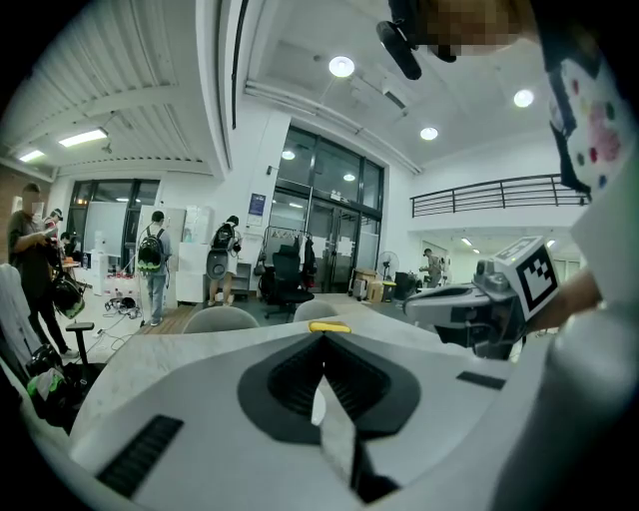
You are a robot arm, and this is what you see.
the depth at the spot at pixel [341, 144]? Measure in metres. Tell me briefly. Answer: About 3.81m.
In terms of distance from the camera, does the spot at pixel [196, 253] exceed the spot at pixel [261, 249]? Answer: no
Not the pixel distance, the real one: how far is the spot at pixel [261, 249] from the spot at pixel [208, 255]? Measure in metres. Tell me briefly. Answer: Around 1.20m.
